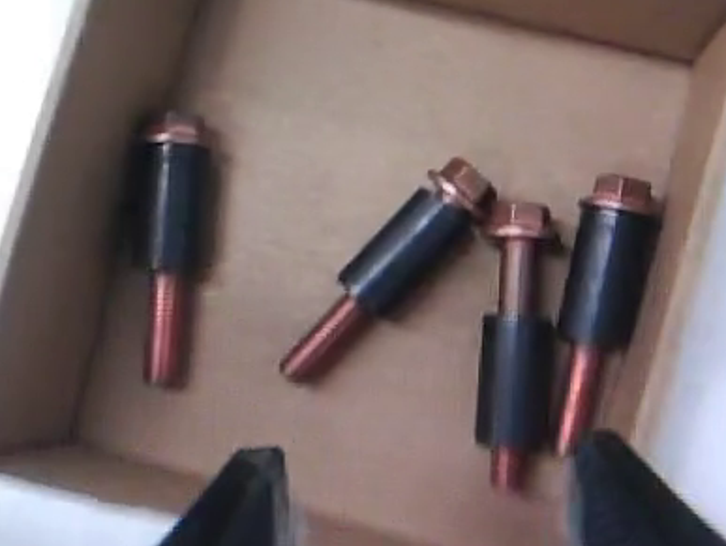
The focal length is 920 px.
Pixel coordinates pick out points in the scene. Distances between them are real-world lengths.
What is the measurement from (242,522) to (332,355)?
15.1 centimetres

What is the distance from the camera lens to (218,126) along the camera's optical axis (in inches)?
10.26

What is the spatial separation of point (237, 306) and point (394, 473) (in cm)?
6.2

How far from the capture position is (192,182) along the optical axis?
0.833 ft

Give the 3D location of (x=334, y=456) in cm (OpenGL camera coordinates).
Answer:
(-0.7, -4.9, -24.9)

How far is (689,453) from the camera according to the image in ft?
0.74

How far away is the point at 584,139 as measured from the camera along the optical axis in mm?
247

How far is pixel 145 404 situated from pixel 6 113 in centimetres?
8.7

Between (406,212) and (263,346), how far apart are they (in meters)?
0.05

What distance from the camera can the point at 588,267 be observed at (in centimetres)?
23.4

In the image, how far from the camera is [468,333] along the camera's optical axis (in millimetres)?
248

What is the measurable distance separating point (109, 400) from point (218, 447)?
0.03 metres

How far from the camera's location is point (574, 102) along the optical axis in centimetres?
24.8

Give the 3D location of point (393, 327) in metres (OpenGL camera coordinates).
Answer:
(0.008, -0.015, -0.250)

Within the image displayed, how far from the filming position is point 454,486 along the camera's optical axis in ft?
0.80

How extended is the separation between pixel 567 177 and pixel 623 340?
47mm

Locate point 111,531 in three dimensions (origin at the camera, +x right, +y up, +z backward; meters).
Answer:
(-0.064, -0.066, -0.244)

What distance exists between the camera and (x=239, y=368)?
10.03 inches
